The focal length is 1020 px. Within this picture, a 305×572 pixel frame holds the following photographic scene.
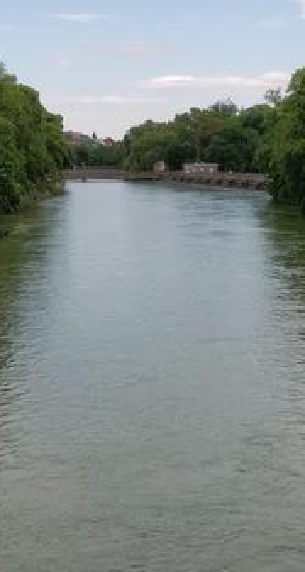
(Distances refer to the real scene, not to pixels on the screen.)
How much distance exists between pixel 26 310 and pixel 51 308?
2.84 ft

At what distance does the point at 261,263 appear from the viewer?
47.7m

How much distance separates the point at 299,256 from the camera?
5038cm

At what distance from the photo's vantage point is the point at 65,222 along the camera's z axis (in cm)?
8072

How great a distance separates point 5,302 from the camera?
35.4m

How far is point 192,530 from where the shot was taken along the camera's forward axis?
14.2 m

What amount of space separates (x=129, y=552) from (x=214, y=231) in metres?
57.0

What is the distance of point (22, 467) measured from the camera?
17.1 metres

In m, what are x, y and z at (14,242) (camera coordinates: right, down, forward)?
(-7.87, -2.42, 58.83)

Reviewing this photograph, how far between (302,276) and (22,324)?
49.4 feet

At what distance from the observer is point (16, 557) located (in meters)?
13.4

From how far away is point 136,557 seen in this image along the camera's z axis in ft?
43.5

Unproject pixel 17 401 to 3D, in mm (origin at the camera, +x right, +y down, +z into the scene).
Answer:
(-2865, 2464, 21551)

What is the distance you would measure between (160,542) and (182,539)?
329mm

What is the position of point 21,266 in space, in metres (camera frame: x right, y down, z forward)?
(-5.93, -0.85, 46.51)

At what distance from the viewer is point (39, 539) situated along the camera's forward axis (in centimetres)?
1400
